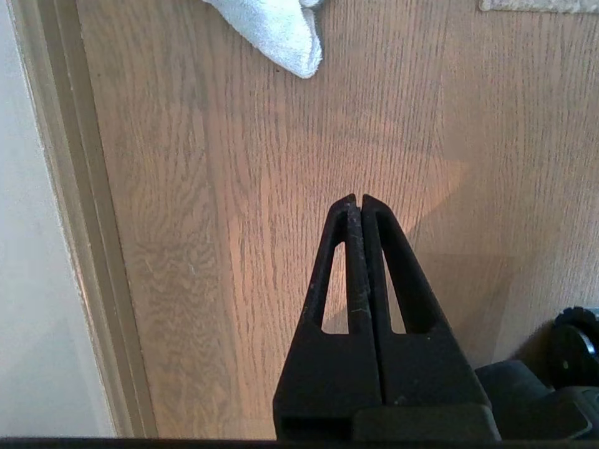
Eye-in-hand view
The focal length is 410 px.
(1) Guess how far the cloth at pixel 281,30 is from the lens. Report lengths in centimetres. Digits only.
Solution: 36.9
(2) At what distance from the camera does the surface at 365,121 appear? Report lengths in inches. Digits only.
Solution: 17.6
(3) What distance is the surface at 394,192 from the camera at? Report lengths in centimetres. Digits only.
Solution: 47.6
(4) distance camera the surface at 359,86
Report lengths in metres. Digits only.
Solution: 0.434
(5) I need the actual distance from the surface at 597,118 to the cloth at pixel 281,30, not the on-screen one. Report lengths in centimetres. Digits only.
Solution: 35.1
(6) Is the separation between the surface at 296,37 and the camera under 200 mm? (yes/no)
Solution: No.
